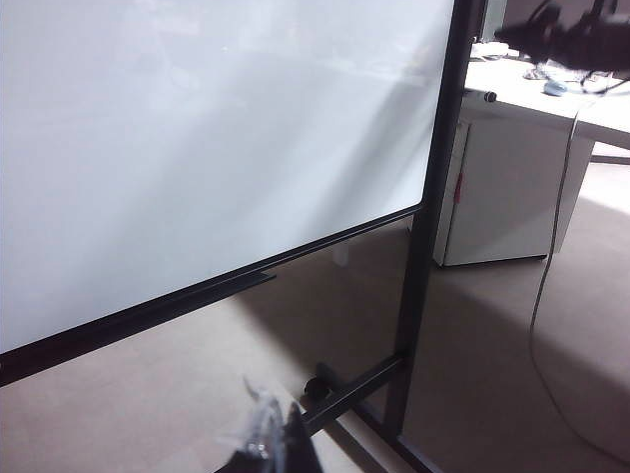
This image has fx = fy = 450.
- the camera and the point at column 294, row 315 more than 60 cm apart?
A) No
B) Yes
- B)
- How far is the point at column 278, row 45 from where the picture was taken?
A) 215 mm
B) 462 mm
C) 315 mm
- B)
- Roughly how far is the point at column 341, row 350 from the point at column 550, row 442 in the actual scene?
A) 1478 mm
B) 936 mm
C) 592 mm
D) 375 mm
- C)
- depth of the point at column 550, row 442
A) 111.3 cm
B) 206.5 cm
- A)
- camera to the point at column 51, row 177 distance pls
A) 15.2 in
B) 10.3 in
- A)
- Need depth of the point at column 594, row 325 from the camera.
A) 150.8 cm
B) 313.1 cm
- A)
